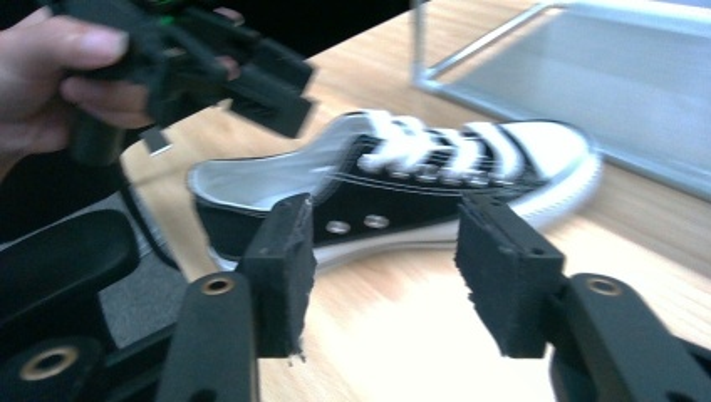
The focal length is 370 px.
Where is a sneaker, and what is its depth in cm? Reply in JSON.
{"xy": [386, 170], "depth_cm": 19.3}
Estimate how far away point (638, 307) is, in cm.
6.1
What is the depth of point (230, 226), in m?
0.201
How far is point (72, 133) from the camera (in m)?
0.222
